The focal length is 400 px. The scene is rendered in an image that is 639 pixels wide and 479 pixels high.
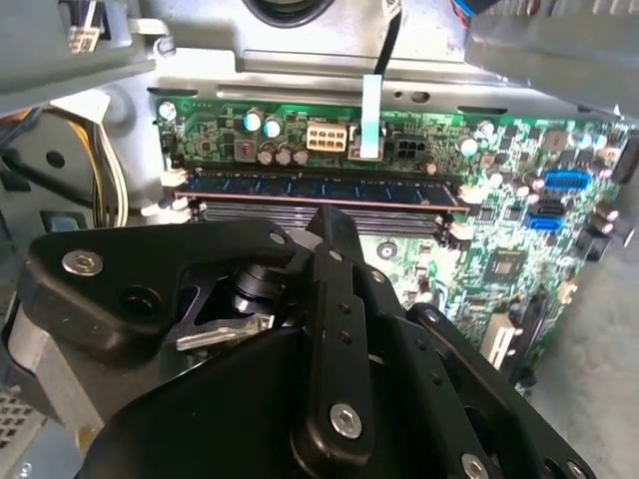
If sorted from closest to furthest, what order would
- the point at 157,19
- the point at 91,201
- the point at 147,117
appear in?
1. the point at 157,19
2. the point at 147,117
3. the point at 91,201

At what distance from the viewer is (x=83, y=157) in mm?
217

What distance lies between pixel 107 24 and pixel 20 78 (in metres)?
0.09

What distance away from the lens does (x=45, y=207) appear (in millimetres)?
233

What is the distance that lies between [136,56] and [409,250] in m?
0.17

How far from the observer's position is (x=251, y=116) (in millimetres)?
188

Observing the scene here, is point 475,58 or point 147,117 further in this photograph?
point 147,117

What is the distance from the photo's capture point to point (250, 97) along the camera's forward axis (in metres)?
0.19

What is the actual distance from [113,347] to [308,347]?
0.04m

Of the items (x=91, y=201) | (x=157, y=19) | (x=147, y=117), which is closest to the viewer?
(x=157, y=19)

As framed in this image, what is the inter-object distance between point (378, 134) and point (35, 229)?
0.21 m

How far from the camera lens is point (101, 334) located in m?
0.06

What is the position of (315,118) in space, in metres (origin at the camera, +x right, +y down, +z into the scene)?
(-0.002, -0.060, 0.195)

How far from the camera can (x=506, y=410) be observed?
8.7 cm

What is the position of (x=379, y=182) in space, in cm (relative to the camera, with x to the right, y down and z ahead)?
(3.1, -2.9, 20.0)

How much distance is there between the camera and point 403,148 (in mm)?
191

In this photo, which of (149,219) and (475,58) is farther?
(149,219)

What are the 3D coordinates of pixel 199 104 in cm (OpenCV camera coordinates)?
(-5.9, -6.6, 19.3)

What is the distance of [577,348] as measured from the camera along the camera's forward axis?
24.1 cm

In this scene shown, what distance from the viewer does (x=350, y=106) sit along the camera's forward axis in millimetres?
194

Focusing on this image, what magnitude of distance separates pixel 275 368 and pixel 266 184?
12.6 cm

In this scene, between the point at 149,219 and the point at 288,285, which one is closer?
the point at 288,285

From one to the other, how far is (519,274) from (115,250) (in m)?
0.23
